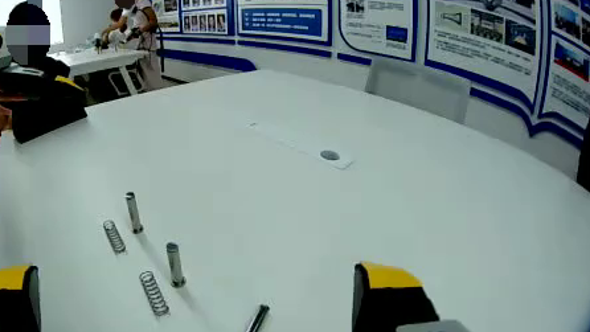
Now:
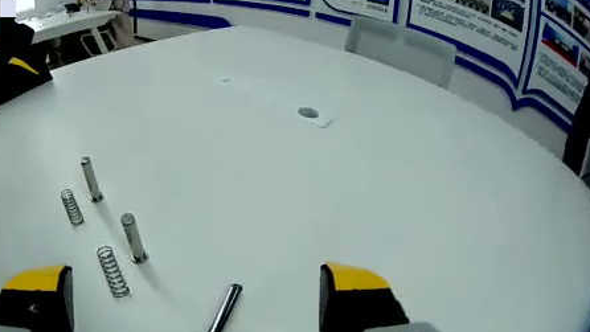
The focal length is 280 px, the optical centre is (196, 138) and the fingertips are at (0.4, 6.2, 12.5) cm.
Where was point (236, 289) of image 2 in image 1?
[264, 310]
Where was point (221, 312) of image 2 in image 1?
[250, 328]
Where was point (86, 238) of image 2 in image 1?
[128, 264]
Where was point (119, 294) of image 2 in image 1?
[160, 312]
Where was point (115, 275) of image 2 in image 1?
[156, 296]
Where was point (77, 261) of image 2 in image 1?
[119, 283]
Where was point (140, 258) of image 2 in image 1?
[179, 282]
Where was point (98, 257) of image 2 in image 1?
[140, 280]
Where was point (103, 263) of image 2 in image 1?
[145, 286]
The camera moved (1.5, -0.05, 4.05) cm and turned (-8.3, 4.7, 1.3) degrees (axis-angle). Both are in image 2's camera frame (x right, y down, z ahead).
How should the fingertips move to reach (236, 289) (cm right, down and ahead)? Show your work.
Match in image 1: (264, 310)
Lens distortion: too large to triangulate
Depth by eye ≈ 20.6 cm
Right of the camera ≈ 3.3 cm
Down from the camera ≈ 12.6 cm
From the fingertips = (right, down, depth) - fingertips = (3.3, 12.6, 20.6) - (0.4, 6.2, 12.5) = (2.9, 6.4, 8.1) cm
Between the fingers? no
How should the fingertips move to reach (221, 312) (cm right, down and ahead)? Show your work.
Match in image 1: (250, 328)
Lens distortion: too large to triangulate
Depth by eye ≈ 18.9 cm
Right of the camera ≈ 2.0 cm
Down from the camera ≈ 13.7 cm
From the fingertips = (right, down, depth) - fingertips = (2.0, 13.7, 18.9) - (0.4, 6.2, 12.5) = (1.6, 7.5, 6.4) cm
Between the fingers? no
